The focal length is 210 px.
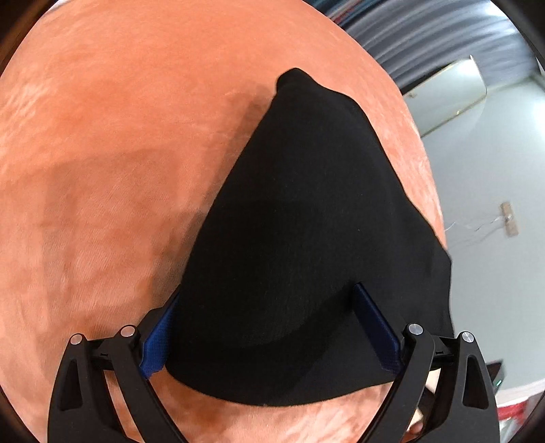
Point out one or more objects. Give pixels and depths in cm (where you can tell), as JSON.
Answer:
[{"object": "black pants", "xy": [300, 245], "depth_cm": 10.2}, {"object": "pale wall", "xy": [491, 211]}, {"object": "orange blanket", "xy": [109, 163], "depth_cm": 8.7}]

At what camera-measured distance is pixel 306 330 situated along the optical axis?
0.100m

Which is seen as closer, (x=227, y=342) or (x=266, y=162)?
(x=227, y=342)

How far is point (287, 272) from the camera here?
0.098 meters

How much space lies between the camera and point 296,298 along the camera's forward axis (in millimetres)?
99

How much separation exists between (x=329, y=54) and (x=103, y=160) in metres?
0.524

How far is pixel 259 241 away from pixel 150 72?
16.1 cm

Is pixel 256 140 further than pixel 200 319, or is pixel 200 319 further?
pixel 256 140

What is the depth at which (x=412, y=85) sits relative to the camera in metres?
1.231

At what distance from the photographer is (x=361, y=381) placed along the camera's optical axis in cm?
12.3

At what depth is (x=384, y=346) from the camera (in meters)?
0.071

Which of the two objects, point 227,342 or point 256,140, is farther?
point 256,140

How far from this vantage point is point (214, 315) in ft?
0.283

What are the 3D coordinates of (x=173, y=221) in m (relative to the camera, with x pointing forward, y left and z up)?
(0.104, 0.053, 0.004)

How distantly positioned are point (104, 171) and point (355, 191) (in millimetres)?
155

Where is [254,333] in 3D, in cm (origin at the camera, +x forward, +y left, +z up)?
(8.8, 0.9, -4.8)

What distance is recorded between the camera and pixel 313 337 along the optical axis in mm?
102

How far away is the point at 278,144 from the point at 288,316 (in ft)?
0.303
